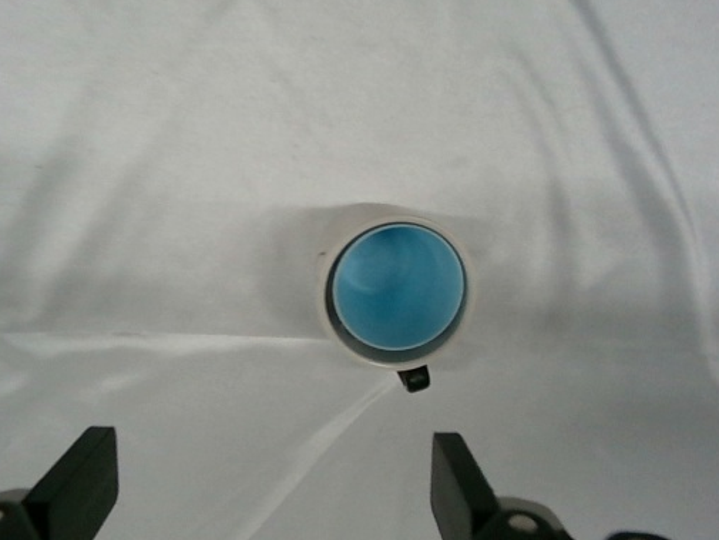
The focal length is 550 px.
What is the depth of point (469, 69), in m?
0.38
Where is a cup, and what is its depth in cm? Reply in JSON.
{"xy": [412, 325], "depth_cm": 33.3}
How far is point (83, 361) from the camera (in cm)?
40.7
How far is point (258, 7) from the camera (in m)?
0.36
